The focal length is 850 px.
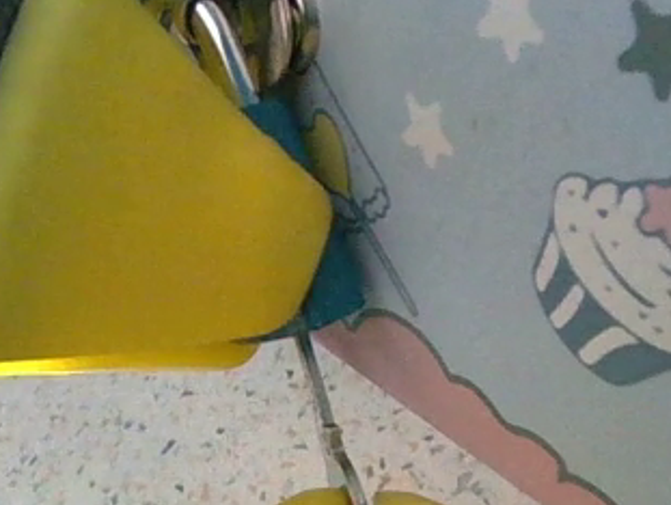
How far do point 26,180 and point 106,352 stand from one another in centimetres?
1.6

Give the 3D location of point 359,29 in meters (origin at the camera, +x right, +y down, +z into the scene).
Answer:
(0.002, -0.021, 0.078)

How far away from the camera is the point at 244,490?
0.191m

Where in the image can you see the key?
[322,398]

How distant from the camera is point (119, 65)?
0.068 meters

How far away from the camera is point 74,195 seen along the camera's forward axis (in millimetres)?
66

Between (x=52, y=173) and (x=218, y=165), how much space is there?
0.057ft

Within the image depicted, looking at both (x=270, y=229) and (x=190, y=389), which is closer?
(x=270, y=229)

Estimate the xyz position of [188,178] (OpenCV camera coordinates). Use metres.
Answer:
(-0.013, -0.007, 0.075)

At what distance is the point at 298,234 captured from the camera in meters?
0.088

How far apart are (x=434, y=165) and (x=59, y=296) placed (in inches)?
1.32

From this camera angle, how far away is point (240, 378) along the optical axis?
0.693ft

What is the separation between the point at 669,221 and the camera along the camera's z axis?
5.7cm

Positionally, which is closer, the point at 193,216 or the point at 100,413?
the point at 193,216

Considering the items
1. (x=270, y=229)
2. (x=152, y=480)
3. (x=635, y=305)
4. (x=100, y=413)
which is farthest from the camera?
(x=100, y=413)

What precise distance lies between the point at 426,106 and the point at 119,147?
0.086 ft

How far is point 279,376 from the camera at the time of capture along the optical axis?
0.674 ft

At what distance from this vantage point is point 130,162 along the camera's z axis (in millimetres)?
70
